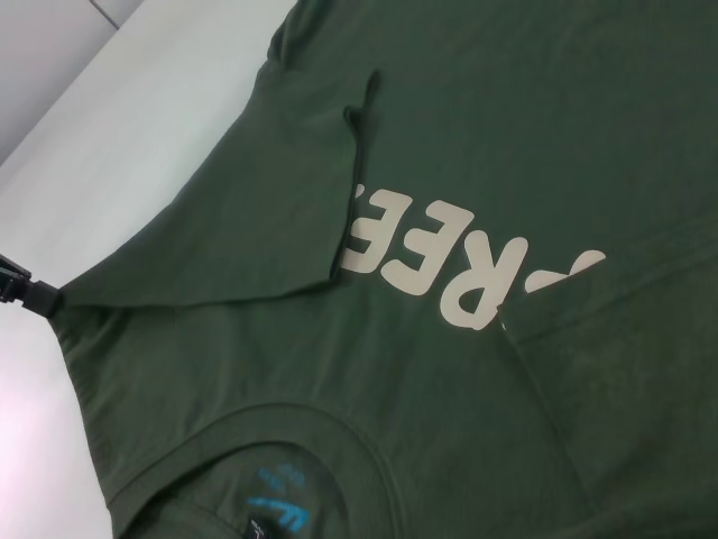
Say which is nearer to the lens: point (537,280) or point (175,459). Use a full sentence.
Comparing point (537,280) and point (175,459), the smaller distance from the camera belongs to point (537,280).

Is it point (350,78) or point (381,238) that's closer to the camera? Use a full sentence.
Of point (350,78) and point (381,238), the one in front from the camera's view is point (381,238).

Which object lies further away from the lens, point (460,171) or point (511,432)? Use a full sentence.
For point (460,171) versus point (511,432), the deeper object is point (460,171).

How far off is point (394,495) from whoever took this picture? No need to be exact. Use a full sentence.
By my estimate, point (394,495) is 296 millimeters from the camera.

Tell me the distance between point (511,432) and point (394,495). No need to be exact. Use a full sentence.
The distance from point (511,432) to point (394,495) is 58 millimeters.

Judging from the image, how far is point (350,78) from point (175,459)? No need to be exact. Use a full sentence.
Point (350,78) and point (175,459) are 276 millimeters apart.

Estimate the distance that separates point (381,238) and point (537,280). No need to be exact. Use a full sentence.
The 3D distance between point (381,238) and point (537,280) comes to 100 millimeters.

